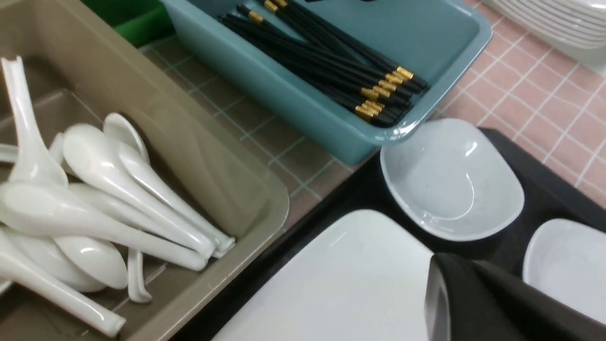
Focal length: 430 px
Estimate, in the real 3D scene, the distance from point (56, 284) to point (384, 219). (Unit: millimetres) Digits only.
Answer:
254
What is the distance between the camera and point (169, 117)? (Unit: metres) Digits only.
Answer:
0.334
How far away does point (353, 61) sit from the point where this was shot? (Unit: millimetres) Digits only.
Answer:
496
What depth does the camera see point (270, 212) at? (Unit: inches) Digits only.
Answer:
11.3
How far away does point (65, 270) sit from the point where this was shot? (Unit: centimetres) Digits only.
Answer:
30.1
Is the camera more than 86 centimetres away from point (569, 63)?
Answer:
No
